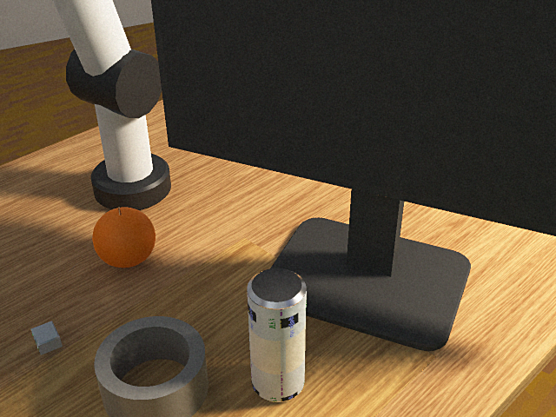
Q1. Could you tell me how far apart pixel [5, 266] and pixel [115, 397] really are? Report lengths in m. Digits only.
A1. 0.303

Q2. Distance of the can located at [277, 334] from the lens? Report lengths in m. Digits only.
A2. 0.612

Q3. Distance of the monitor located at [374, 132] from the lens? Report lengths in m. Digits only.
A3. 0.695

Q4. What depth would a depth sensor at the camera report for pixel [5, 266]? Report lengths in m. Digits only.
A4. 0.844

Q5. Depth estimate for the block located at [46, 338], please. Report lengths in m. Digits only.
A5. 0.723

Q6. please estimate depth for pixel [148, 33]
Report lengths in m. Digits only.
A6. 3.645

